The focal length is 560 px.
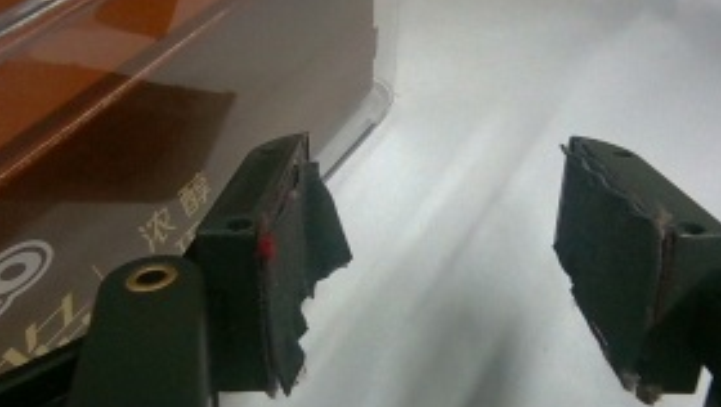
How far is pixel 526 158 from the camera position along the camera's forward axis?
0.486 feet

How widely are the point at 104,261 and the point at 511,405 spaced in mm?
80

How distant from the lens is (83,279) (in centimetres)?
8.7

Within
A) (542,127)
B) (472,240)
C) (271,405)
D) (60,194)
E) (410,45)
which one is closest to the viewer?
(60,194)

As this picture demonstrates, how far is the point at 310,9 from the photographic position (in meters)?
0.107

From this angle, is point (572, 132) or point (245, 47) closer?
point (245, 47)

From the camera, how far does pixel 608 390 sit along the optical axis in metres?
0.113

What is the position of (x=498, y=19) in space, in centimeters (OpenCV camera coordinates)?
(4.7, -6.2, 18.2)

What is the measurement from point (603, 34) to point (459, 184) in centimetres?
8.2

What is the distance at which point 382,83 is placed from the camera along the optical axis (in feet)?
0.497

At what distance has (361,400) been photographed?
11.3 cm

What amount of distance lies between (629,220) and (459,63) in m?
0.107

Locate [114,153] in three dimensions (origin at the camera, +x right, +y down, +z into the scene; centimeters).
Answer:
(-3.5, -0.7, 8.1)

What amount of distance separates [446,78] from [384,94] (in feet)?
0.078

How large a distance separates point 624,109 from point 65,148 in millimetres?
144

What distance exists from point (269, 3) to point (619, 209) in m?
0.066

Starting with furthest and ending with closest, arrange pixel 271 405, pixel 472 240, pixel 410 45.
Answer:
pixel 410 45, pixel 472 240, pixel 271 405

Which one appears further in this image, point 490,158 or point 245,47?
point 490,158

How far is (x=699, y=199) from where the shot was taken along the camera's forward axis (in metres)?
0.139

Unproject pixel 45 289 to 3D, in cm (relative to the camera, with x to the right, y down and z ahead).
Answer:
(-4.4, 1.2, 8.1)

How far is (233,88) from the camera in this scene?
0.098 meters

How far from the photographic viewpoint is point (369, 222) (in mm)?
137
